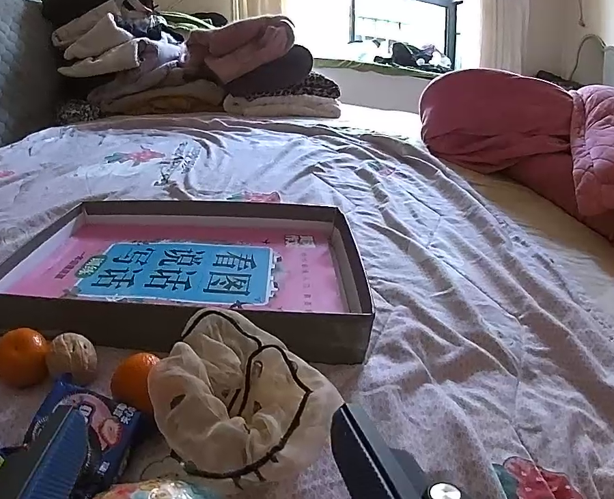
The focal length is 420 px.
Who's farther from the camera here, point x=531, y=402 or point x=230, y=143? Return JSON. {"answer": "point x=230, y=143"}
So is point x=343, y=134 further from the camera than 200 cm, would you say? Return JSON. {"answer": false}
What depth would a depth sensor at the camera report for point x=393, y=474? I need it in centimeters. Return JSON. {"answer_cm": 8.0}
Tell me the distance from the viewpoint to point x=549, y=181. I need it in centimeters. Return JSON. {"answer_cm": 74.2}
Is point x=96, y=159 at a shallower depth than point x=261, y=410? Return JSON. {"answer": false}
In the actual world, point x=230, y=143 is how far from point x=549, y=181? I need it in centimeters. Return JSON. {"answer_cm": 65.1}
